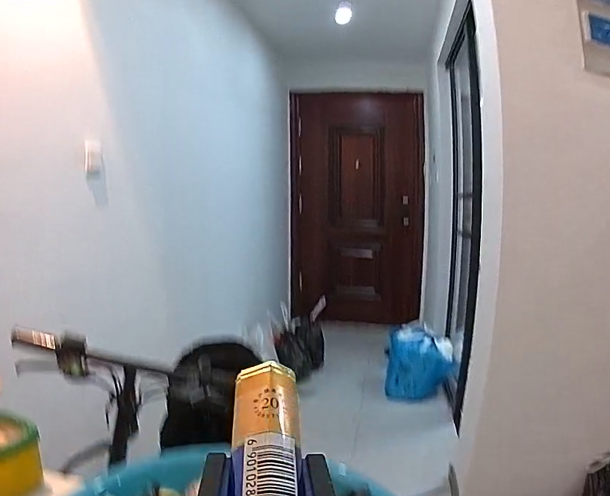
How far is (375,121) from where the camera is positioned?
3.939m

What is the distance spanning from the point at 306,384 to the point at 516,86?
7.006 feet

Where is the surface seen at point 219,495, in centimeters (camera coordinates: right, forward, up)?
(-1.8, 8.8, -5.3)

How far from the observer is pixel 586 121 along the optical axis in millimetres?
1263

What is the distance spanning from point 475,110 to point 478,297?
43.47 inches

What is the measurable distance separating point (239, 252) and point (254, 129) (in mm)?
891

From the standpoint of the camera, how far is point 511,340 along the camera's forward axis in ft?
4.478

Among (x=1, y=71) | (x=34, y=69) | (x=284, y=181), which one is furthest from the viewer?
(x=284, y=181)

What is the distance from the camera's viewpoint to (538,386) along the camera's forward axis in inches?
53.37

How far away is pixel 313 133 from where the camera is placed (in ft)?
13.275

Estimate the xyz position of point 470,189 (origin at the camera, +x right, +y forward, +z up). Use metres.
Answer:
(0.905, 2.412, 0.351)

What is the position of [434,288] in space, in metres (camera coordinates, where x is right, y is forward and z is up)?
(1.005, 3.461, -0.285)

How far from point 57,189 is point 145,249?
546 millimetres

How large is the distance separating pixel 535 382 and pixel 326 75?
3298 mm

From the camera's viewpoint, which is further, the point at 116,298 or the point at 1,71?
the point at 116,298

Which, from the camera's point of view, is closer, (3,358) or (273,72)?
(3,358)

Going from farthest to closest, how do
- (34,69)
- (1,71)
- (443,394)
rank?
(443,394) → (34,69) → (1,71)

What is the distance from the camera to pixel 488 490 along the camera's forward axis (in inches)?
55.55

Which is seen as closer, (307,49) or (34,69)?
(34,69)

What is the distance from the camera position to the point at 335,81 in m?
3.938

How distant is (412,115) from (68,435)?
362.3 cm

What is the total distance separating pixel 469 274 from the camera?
93.72 inches

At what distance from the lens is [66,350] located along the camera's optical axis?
0.725 m
